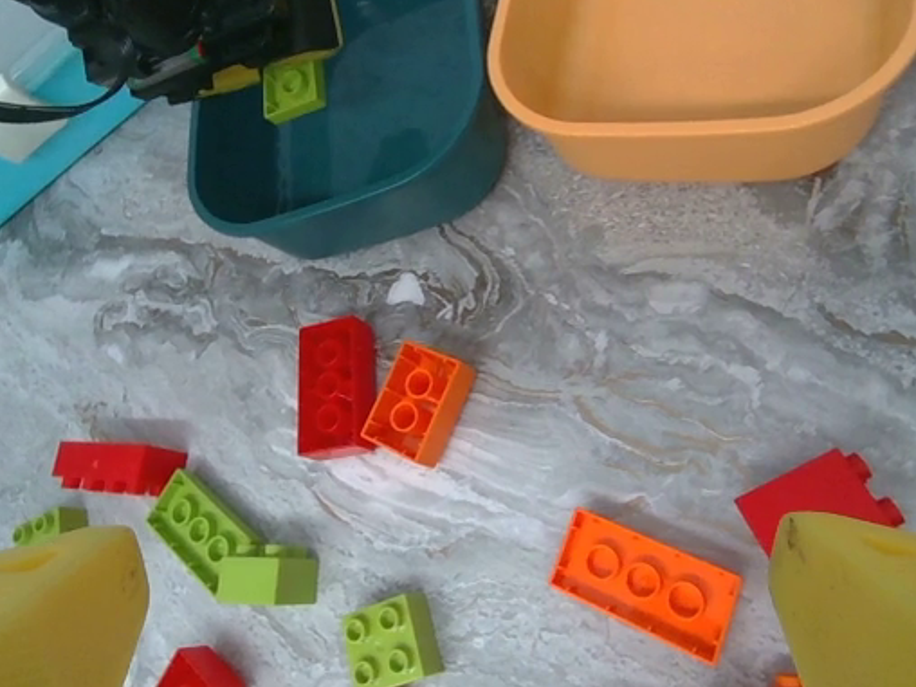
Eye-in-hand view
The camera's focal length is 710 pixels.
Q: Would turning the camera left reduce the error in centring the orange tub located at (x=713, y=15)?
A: no
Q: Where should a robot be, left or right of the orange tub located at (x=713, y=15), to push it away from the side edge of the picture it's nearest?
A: right
